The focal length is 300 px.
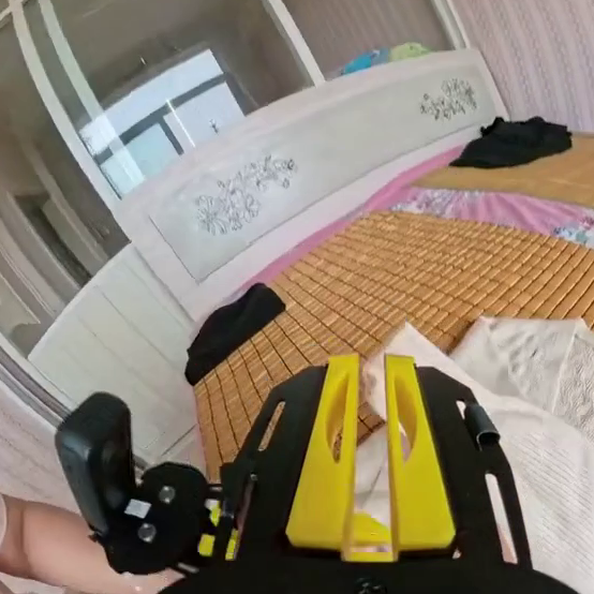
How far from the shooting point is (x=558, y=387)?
295 mm

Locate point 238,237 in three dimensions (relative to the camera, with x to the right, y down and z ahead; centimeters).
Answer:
(-24.5, -24.7, 126.5)

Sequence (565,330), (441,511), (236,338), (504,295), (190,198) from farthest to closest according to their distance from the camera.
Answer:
1. (190,198)
2. (236,338)
3. (504,295)
4. (565,330)
5. (441,511)

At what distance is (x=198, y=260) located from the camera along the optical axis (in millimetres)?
1252

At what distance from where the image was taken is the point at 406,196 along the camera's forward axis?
46.68 inches

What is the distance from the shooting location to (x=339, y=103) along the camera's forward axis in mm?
1256

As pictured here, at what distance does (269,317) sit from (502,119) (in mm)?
1599

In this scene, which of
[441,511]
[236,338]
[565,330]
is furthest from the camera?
[236,338]

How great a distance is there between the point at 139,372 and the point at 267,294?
976 millimetres

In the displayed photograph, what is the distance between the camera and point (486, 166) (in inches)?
42.93

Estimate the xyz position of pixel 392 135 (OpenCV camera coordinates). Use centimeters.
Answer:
(41.7, -79.6, 133.0)

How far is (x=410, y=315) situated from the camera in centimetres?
58.6

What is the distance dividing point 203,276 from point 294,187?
0.52 m

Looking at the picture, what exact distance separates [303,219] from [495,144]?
3.101ft

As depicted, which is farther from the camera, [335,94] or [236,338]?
[335,94]

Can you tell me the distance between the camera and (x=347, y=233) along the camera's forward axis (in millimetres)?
1149

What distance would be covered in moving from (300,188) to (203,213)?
0.41 m

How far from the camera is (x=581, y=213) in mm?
558

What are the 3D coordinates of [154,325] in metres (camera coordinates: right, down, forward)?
(-0.685, 0.111, 1.398)

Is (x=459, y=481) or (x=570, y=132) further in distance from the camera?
(x=570, y=132)

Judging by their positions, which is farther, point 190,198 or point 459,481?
point 190,198

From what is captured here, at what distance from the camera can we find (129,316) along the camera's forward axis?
1.36 metres

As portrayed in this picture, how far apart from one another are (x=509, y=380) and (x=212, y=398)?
0.67m
